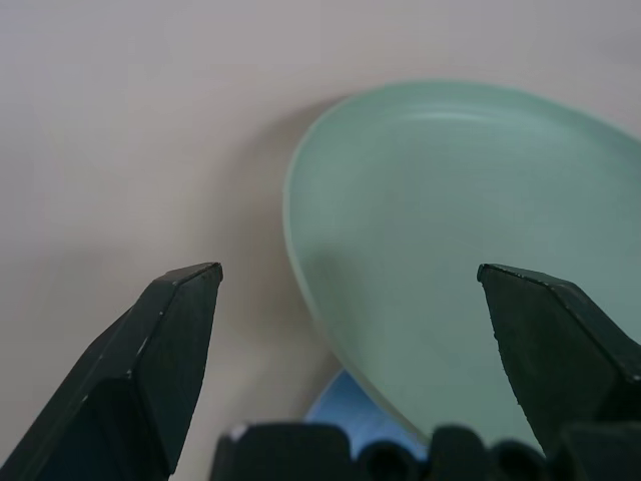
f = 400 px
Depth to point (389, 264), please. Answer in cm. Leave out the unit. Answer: 14.5
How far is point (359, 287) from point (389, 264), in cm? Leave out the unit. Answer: 1.6
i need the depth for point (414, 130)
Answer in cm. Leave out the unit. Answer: 18.5
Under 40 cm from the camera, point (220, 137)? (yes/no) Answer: Yes.
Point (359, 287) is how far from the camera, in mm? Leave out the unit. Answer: 137
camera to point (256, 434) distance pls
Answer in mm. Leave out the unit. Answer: 49
